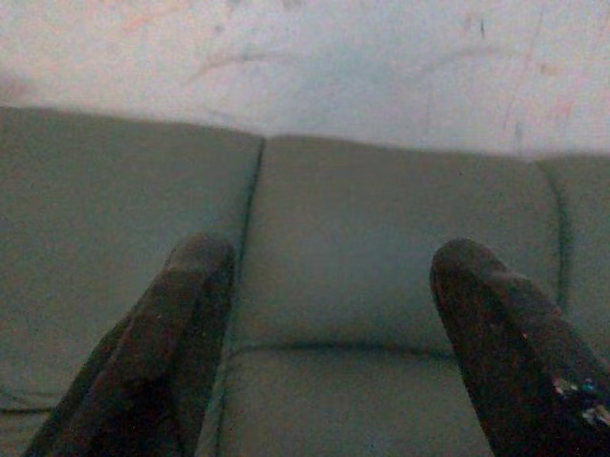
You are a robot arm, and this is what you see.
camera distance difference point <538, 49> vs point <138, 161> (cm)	10.0
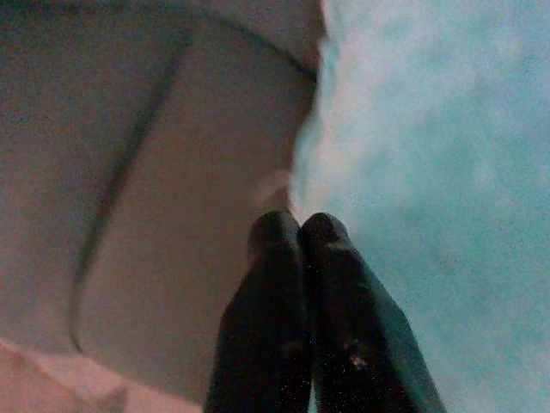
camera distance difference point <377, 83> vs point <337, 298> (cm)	5.4
